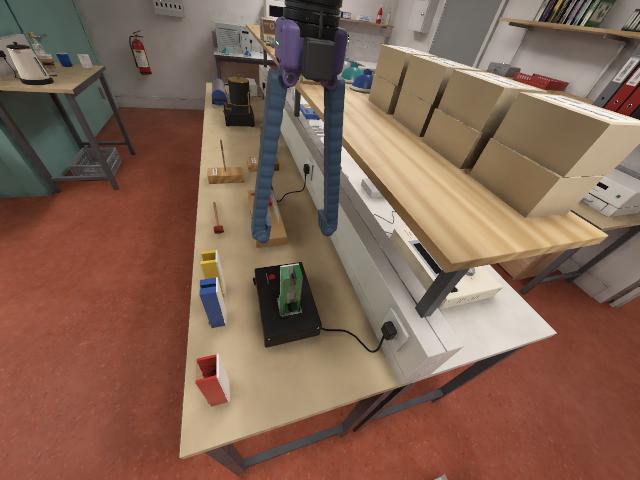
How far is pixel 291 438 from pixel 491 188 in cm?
139.9

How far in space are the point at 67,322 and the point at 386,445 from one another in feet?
6.38

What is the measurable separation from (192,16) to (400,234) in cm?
452.3

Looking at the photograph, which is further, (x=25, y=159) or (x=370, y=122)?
(x=25, y=159)

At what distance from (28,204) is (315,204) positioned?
2.69 meters

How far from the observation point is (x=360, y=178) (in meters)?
1.47

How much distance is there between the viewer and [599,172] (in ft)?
1.23

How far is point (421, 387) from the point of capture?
1.47 metres

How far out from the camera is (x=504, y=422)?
139.4cm

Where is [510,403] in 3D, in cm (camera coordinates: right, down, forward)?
(112.5, 96.6, 147.0)

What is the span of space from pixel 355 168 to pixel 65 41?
373.5cm

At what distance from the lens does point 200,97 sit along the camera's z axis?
13.725 ft

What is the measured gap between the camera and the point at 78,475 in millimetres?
1054

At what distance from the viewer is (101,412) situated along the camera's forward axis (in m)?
1.21

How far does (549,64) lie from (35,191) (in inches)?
188.57

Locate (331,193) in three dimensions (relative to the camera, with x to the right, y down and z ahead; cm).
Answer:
(2.1, -8.3, 44.4)

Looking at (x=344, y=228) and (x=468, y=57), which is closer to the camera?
(x=344, y=228)

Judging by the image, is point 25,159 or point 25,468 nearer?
point 25,468

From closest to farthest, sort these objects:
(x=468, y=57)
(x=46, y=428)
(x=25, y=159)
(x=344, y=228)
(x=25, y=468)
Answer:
(x=344, y=228) < (x=25, y=468) < (x=46, y=428) < (x=25, y=159) < (x=468, y=57)

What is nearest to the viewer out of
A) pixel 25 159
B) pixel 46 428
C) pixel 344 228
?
pixel 344 228

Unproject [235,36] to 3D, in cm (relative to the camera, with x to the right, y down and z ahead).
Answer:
(-117.4, -282.8, 345.9)

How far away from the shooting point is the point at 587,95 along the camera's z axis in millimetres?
2053

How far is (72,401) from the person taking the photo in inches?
48.40
